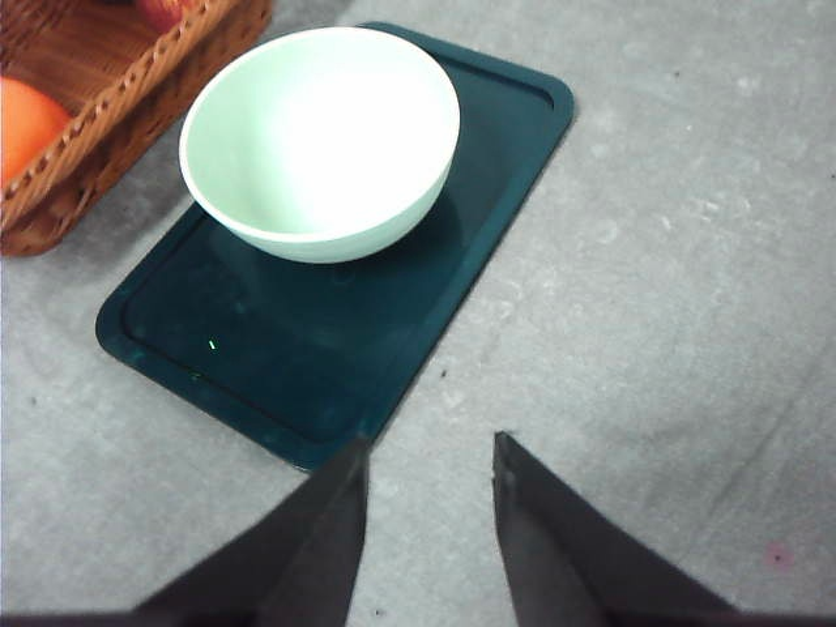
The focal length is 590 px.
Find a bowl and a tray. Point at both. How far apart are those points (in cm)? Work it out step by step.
Bowl: at (318, 143), depth ≈ 33.6 cm
Tray: at (303, 355), depth ≈ 29.3 cm
Offset in the image plane ≈ 11.8 cm
Depth offset = 33.6 − 29.3 = 4.3 cm
Straight-line distance = √(offset in the image plane² + depth offset²) = √(11.8² + 4.3²) = 12.6 cm
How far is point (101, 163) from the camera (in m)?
0.34
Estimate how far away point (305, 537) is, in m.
0.08
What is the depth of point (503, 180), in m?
0.33
